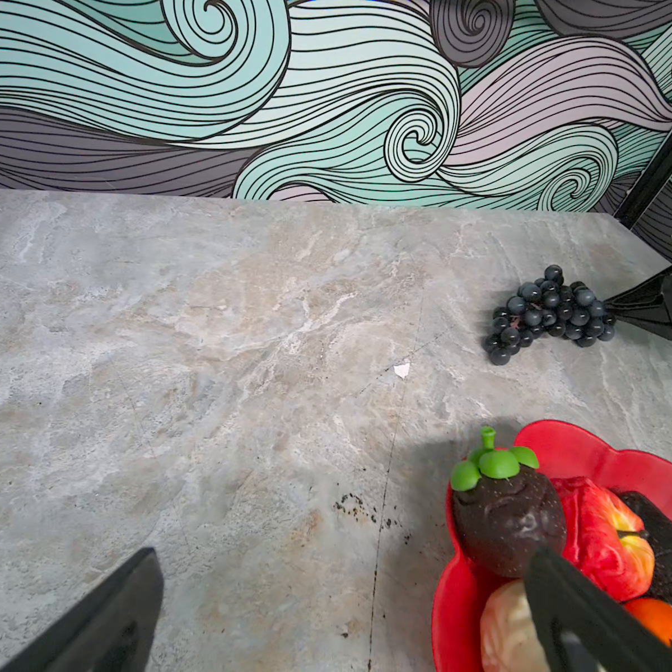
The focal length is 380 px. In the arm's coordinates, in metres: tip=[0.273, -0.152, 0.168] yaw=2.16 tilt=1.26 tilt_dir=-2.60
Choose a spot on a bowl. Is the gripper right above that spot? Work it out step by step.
Bowl: at (600, 448)
Spot straight below the gripper: (289, 666)
Error right in the image ≈ 0.219 m
Error up in the image ≈ 0.118 m
Image right, in the arm's axes = (cos(yaw), sin(yaw)) = (cos(2.16), sin(2.16)) = (-0.556, 0.831)
Image up, in the arm's axes = (-sin(yaw), cos(yaw)) = (-0.831, -0.556)
Move = error right × image right + error up × image up = 0.219 × (-0.556, 0.831) + 0.118 × (-0.831, -0.556) = (-0.220, 0.116) m
Goal = tip + move = (0.273, -0.152) + (-0.220, 0.116) = (0.053, -0.036) m
Distance to move = √((-0.220)² + 0.116²) = 0.249 m
Lined up (within 0.02 m)? 0.249 ≥ 0.02, so no
